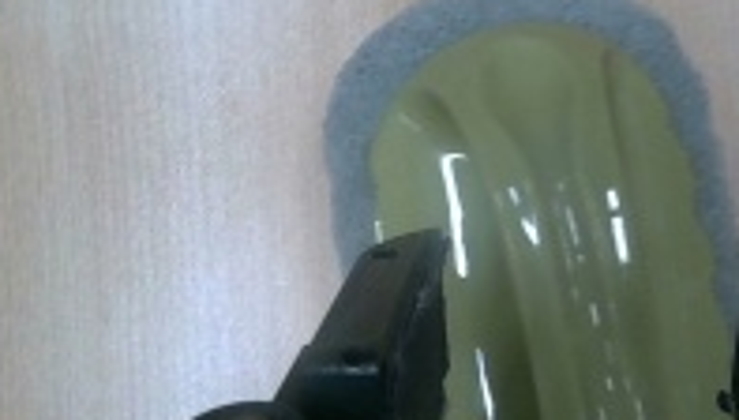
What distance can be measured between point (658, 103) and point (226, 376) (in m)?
0.108

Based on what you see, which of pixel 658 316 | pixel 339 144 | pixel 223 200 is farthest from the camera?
pixel 223 200

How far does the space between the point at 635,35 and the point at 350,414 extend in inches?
4.43

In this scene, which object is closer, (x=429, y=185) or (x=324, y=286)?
(x=429, y=185)

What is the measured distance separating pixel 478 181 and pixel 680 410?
0.055 m

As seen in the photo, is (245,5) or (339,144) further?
(245,5)

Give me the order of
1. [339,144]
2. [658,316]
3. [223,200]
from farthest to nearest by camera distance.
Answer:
1. [223,200]
2. [339,144]
3. [658,316]

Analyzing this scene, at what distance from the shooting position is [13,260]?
190mm

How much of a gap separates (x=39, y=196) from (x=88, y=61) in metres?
0.031

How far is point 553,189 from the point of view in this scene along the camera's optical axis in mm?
140

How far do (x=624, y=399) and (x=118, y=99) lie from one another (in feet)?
0.410

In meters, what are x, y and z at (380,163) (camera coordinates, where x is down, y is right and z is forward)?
(-0.009, 0.003, 0.158)

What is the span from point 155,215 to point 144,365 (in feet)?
0.107

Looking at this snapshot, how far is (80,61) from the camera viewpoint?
19.1cm

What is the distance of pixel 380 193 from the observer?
158 millimetres

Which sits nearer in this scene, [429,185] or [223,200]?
[429,185]

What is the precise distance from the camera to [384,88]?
0.526 ft

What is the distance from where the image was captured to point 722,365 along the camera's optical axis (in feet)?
0.482

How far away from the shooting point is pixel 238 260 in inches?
7.30

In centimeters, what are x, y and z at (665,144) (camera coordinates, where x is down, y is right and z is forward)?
(-1.3, 5.6, 14.9)

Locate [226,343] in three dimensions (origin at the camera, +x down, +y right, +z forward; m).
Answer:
(0.029, -0.030, 0.185)

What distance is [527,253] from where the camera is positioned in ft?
0.463

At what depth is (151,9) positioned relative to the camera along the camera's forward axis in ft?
0.625
